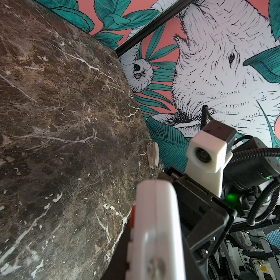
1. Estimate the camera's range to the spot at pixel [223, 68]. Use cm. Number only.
68.2
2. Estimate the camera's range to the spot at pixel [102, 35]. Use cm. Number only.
71.2
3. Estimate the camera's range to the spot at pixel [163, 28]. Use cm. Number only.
75.9
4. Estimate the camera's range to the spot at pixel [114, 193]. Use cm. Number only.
42.4
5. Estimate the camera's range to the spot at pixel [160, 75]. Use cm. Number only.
80.2
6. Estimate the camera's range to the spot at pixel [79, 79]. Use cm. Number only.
47.3
